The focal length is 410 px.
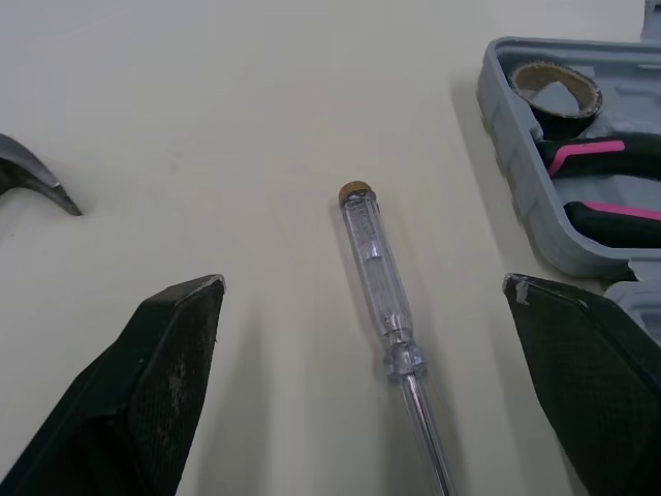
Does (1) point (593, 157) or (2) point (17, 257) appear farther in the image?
(1) point (593, 157)

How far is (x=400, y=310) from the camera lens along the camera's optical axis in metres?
0.131

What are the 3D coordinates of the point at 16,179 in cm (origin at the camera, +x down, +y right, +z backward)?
(-2.3, -11.0, -13.9)

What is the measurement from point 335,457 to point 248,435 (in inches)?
0.96

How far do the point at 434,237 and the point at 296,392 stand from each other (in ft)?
0.235

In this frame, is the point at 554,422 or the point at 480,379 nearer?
the point at 554,422

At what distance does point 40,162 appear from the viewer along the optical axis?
0.455 ft

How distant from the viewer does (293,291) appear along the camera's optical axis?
133 mm

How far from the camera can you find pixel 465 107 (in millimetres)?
184

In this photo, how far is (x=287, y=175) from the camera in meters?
0.156

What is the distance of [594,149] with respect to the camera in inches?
5.93

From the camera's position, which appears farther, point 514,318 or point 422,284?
point 422,284

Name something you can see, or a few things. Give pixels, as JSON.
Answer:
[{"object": "clear-handled screwdriver", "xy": [385, 311]}]

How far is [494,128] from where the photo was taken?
17.4 cm

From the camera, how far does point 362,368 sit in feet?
0.399

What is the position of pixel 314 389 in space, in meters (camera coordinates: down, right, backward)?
(0.041, -0.005, -0.118)

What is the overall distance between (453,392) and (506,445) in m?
0.019

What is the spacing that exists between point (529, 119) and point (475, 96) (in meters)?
0.039
